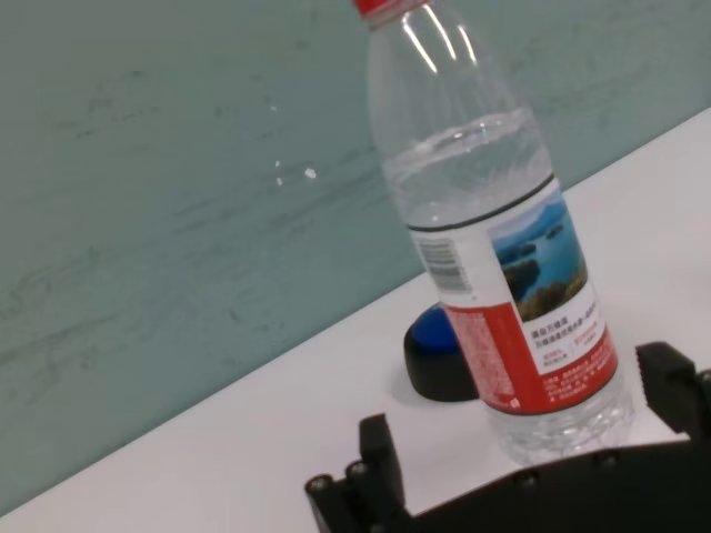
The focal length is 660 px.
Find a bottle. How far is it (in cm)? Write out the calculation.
Location: (472, 183)
Edge pixels: (416, 247), (561, 196)
Size in pixels = √((561 − 416)² + (247 − 196)²) = 154 px
Real size ≈ 6.0 cm
Depth = focal length × real size ÷ size in pixels = 660 × 6.0 ÷ 154 = 25.7 cm
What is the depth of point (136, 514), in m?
0.41
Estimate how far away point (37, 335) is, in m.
0.48
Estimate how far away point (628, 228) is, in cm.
51.2
